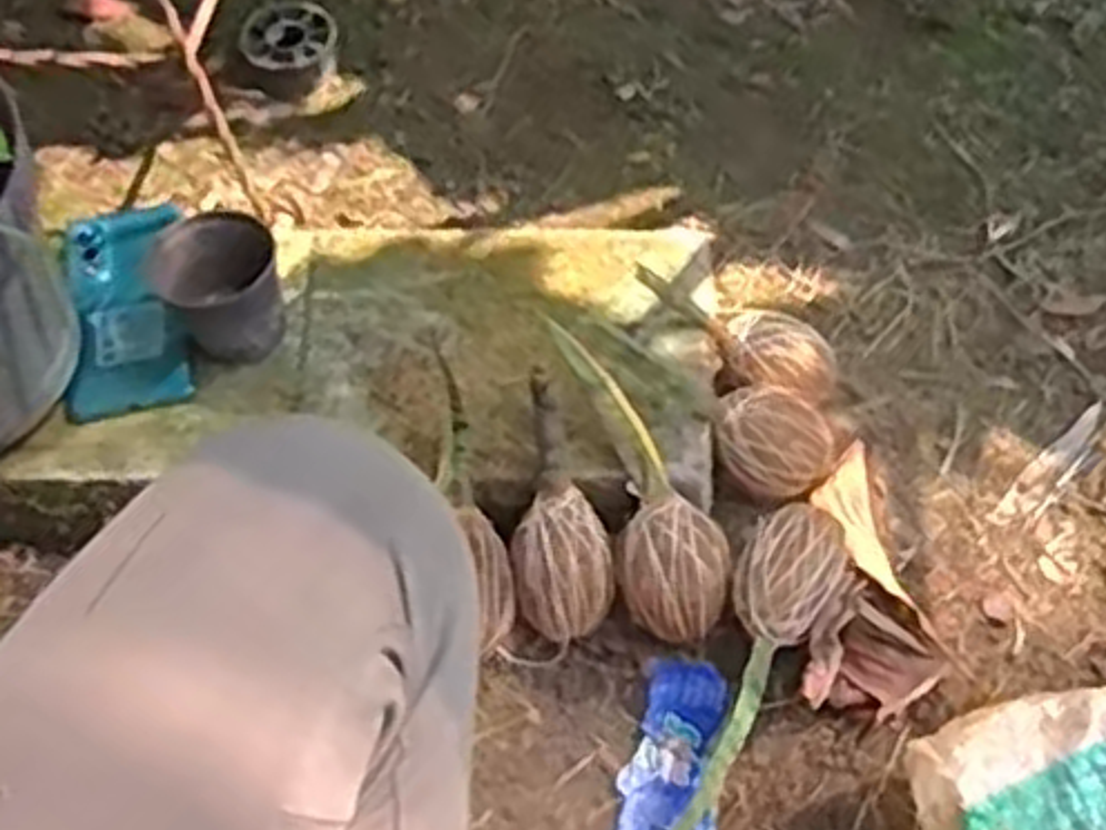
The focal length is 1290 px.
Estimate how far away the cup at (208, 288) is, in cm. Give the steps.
Endpoints: (216, 210), (216, 363)
Physical size ~ 9.1 cm
Size in the image = 363 - 210 = 153 px
Depth = focal length * physical size / size in the image = 1290 * 9.1 / 153 = 76.7 cm
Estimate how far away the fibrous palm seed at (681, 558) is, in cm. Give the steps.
Endpoints: (674, 490), (674, 646)
Physical size ~ 9.1 cm
Size in the image = 646 - 490 = 156 px
Depth = focal length * physical size / size in the image = 1290 * 9.1 / 156 = 75.2 cm
